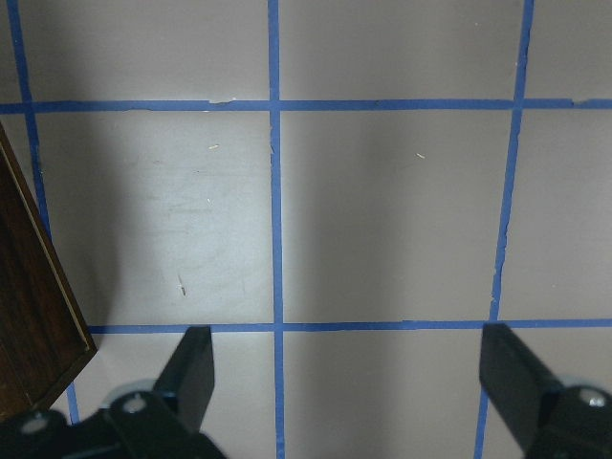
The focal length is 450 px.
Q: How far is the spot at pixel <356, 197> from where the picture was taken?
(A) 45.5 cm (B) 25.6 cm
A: A
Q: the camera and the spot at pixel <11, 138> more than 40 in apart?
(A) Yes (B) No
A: B
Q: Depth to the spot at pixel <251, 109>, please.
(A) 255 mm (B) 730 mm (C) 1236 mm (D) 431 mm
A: D
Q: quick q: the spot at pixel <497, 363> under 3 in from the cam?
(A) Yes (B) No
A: B
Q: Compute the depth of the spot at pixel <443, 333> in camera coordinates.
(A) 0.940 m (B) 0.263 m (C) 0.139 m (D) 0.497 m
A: D
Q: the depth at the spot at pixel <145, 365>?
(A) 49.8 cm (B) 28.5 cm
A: A
